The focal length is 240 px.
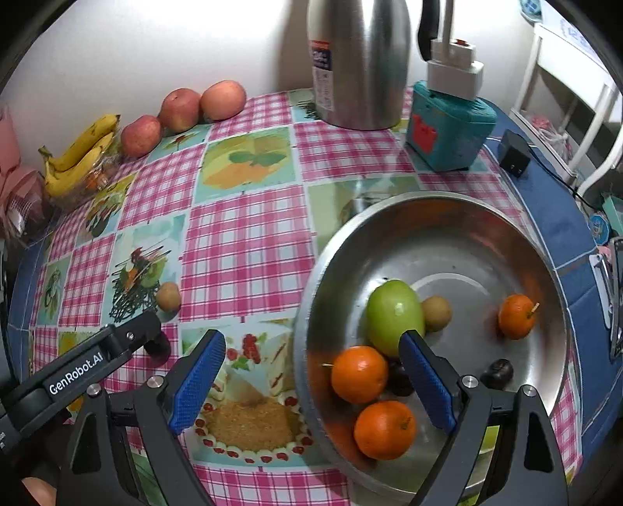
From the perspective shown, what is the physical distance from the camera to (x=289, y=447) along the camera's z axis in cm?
13.0

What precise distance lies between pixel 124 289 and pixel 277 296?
17.1 cm

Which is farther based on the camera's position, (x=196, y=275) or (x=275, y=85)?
(x=275, y=85)

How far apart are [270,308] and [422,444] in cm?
15.3

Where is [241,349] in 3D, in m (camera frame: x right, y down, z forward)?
(-0.051, 0.060, 0.163)

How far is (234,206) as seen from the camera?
0.219 metres

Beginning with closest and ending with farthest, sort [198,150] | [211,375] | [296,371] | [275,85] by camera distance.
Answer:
[211,375] → [296,371] → [198,150] → [275,85]

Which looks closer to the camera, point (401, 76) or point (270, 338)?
point (270, 338)

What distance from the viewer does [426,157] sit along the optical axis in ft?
0.715

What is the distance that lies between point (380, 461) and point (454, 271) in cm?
15.4

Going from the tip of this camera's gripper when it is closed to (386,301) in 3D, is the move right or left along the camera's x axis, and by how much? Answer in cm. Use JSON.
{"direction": "right", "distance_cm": 4.4}

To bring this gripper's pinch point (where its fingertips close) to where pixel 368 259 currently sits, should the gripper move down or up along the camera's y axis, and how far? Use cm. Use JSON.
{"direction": "up", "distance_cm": 4.2}

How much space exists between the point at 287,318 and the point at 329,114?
0.248m

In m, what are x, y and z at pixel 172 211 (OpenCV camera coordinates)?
(-0.152, -0.062, 0.227)

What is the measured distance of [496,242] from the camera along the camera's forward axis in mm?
162

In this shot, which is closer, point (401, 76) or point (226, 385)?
point (226, 385)

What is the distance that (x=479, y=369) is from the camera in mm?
137

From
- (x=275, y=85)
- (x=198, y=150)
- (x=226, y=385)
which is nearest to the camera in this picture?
(x=226, y=385)

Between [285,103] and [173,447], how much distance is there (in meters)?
0.401

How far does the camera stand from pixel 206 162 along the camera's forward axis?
0.253m

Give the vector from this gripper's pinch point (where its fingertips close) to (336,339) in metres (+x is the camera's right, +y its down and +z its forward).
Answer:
(0.016, 0.012, 0.024)

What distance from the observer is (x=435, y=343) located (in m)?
0.151

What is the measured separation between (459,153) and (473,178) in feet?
0.151

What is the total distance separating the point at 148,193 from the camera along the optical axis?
0.803 ft

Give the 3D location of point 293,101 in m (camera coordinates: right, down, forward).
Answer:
(-0.027, -0.259, 0.306)

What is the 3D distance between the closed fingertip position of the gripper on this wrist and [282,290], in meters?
0.058

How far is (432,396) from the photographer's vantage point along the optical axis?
7.2cm
